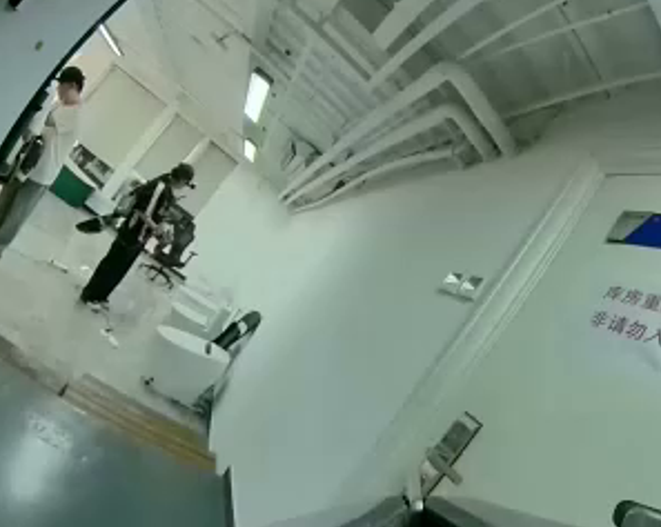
**Depth of the lock at 455,445 from the viewer in centimetres? Just the number.**
68.3

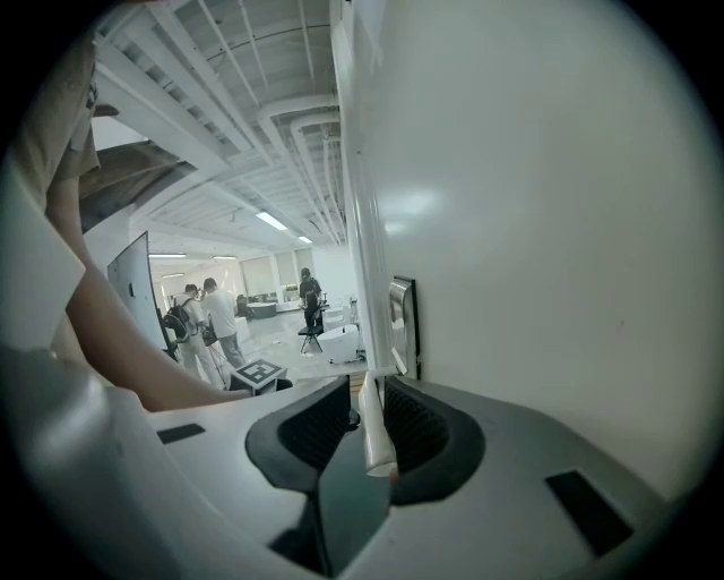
**Depth of pixel 318,194 from the viewer in centimetres? Just the number.**
205.1

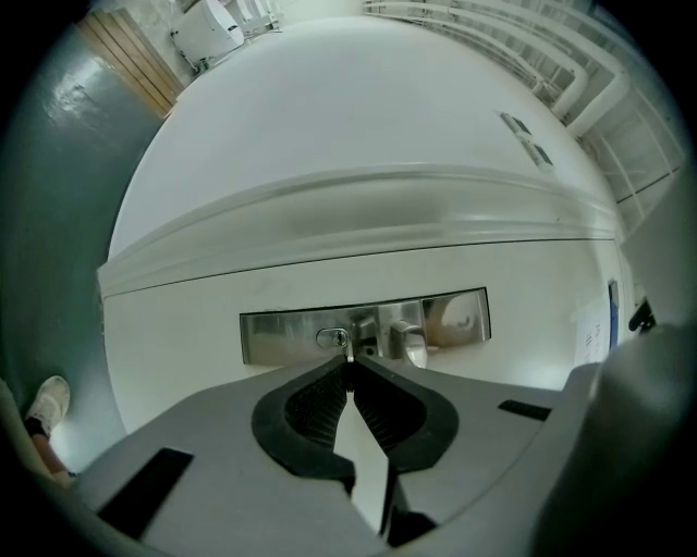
**Depth of the door handle at 410,342 from the viewer in centimetres? Just the number.**
12.5

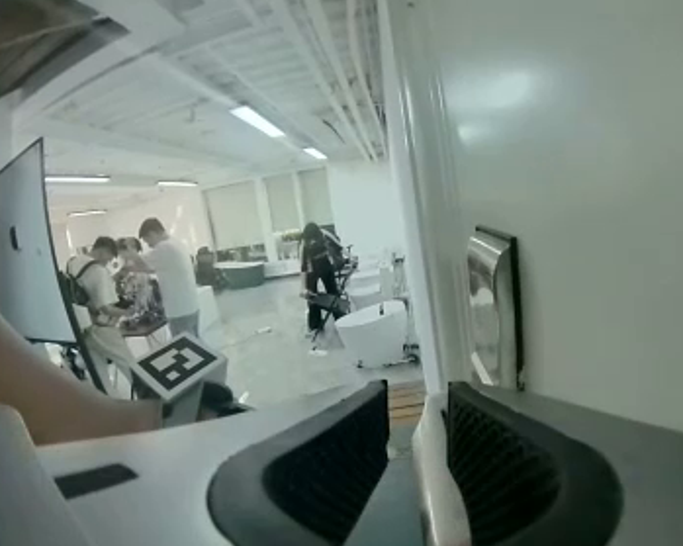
**Depth of the lock plate at 486,306 from the viewer in centimetres? Just the number.**
16.7

